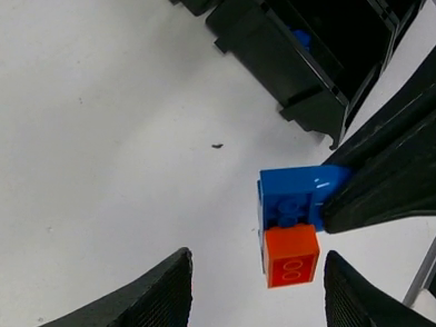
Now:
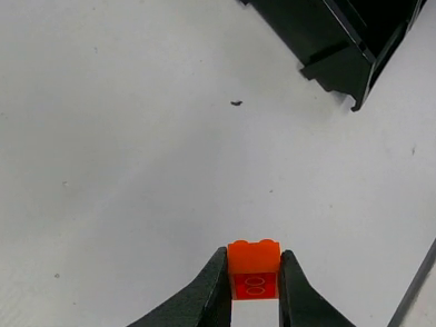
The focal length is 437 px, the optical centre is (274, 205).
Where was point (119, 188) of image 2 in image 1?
[103, 232]
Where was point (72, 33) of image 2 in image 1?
[58, 86]
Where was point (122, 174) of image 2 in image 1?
[106, 217]
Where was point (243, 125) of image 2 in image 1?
[224, 166]
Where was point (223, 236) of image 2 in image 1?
[206, 275]
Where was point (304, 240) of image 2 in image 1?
hidden
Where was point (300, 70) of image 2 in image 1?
[280, 112]
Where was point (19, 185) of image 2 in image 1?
[5, 232]
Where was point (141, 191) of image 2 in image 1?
[125, 234]
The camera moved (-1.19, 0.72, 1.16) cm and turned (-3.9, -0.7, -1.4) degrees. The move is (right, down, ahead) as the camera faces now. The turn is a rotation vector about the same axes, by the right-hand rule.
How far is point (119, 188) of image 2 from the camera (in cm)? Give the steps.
Same point in image 1: (103, 232)
Lens distortion: small
Corrected for the turn = (103, 232) rotated by (3.9, 0.7, 1.4) degrees = (109, 198)
Disparity in x = 109 - 119 = -10 px
Pixels from centre = 109 - 274 = -165 px
Depth = (focal length * move right - pixels from centre * move ahead) / disparity = (437 * (-1.19) - (-165) * 1.16) / (-10) = (-520.03 - (-191.4)) / (-10) = -328.63 / (-10) = 32.9 cm
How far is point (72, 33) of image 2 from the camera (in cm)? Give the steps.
Same point in image 1: (58, 86)
Lens distortion: small
Corrected for the turn = (58, 86) rotated by (3.9, 0.7, 1.4) degrees = (63, 49)
Disparity in y = 49 - 33 = 16 px
Pixels from centre = 49 - 205 = -156 px
Depth = (focal length * move down - pixels from centre * move ahead) / disparity = (437 * 0.72 - (-156) * 1.16) / 16 = (314.64 - (-180.96)) / 16 = 495.6 / 16 = 31.0 cm
